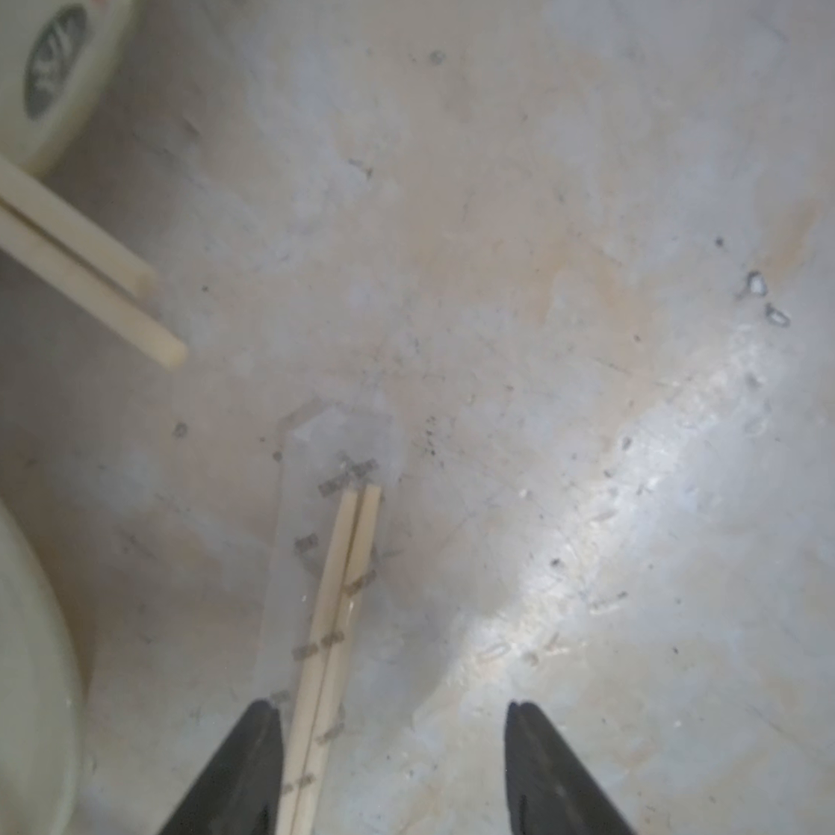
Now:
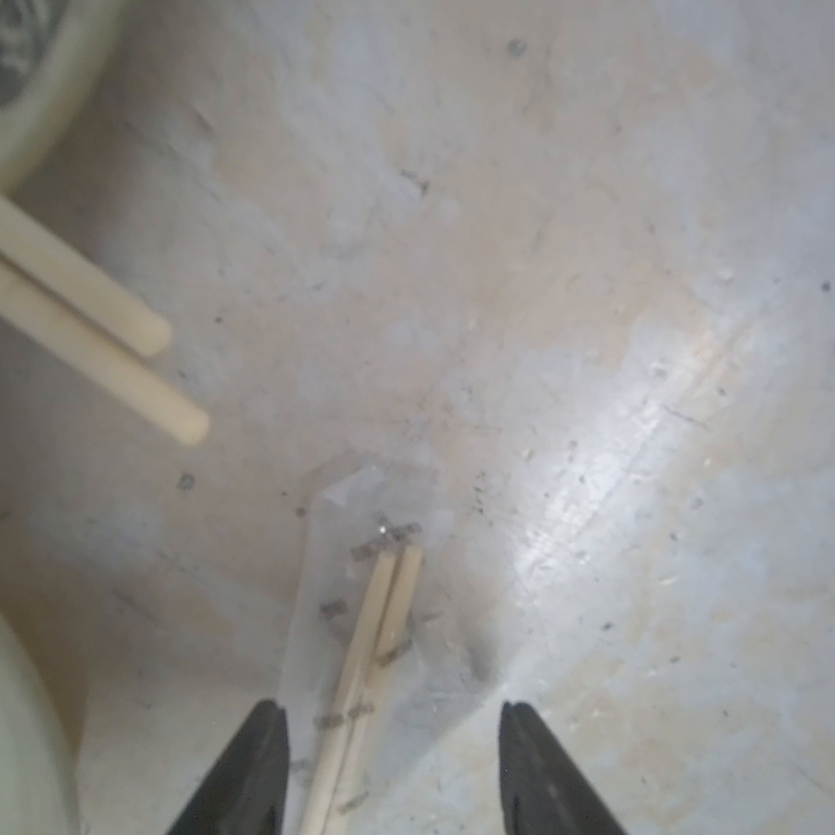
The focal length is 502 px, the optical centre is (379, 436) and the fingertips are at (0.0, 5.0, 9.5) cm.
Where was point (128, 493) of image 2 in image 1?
[132, 441]
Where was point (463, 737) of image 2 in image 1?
[431, 674]
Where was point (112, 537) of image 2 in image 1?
[119, 481]
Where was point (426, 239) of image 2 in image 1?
[372, 215]
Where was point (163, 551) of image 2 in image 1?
[161, 494]
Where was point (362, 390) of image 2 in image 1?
[325, 345]
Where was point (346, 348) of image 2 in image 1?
[310, 309]
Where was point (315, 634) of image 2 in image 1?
[292, 569]
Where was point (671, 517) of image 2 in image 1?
[604, 456]
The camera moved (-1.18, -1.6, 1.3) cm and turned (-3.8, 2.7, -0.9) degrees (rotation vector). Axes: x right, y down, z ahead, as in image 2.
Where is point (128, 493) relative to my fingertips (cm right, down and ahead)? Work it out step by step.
Same point in image 1: (132, 441)
Lens distortion: small
Corrected for the turn = (132, 441) rotated by (3.8, -2.7, 0.9) degrees = (102, 403)
Shift in y = 403 - 493 = -90 px
Pixels from centre = 403 - 436 = -33 px
Depth = (focal length · move down - pixels from centre · move ahead) / shift = (502 · (-1.6) - (-33) · 1.3) / (-90) = (-803.2 - (-42.9)) / (-90) = -760.3 / (-90) = 8.4 cm
Right of the camera = (x - centre x) · depth / focal length = (128 - 379) · 8.4 / 502 = -4.2 cm
Down from the camera = (y - centre y) · depth / focal length = (493 - 436) · 8.4 / 502 = 1.0 cm
From the fingertips = (right, down, depth) - fingertips = (-4.2, 1.0, 8.4) - (0.0, 5.0, 9.5) = (-4.2, -4.0, -1.1) cm
Would closing now pinch that exact spot? no
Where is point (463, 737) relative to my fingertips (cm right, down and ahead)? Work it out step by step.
Same point in image 1: (431, 674)
Lens distortion: small
Corrected for the turn = (431, 674) rotated by (3.8, -2.7, 0.9) degrees = (403, 634)
Shift in y = 634 - 737 = -103 px
Pixels from centre = 634 - 436 = 198 px
Depth = (focal length · move down - pixels from centre · move ahead) / shift = (502 · (-1.6) - 198 · 1.3) / (-103) = (-803.2 - 257.4) / (-103) = -1060.6 / (-103) = 10.3 cm
Right of the camera ≈ 1.7 cm
Down from the camera ≈ 5.7 cm
From the fingertips = (right, down, depth) - fingertips = (1.7, 5.7, 10.3) - (0.0, 5.0, 9.5) = (1.7, 0.7, 0.8) cm
Would closing now pinch that exact spot? yes
